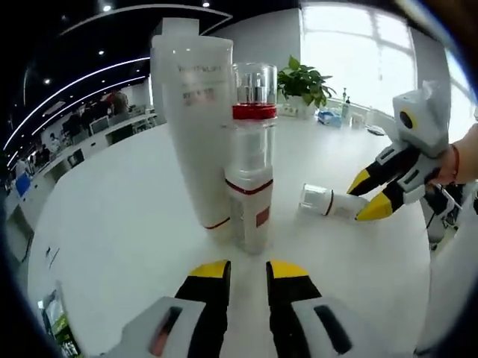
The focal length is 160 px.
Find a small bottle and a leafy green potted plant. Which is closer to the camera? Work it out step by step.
Small bottle: pixel (255, 112), depth ~ 11.7 cm
Leafy green potted plant: pixel (301, 85), depth ~ 70.9 cm
Depths: 11.7 < 70.9
Closer: small bottle
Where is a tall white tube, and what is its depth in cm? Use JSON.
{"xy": [191, 66], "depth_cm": 6.9}
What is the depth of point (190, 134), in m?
0.089
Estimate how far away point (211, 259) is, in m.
0.147
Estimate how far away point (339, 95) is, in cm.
154.0
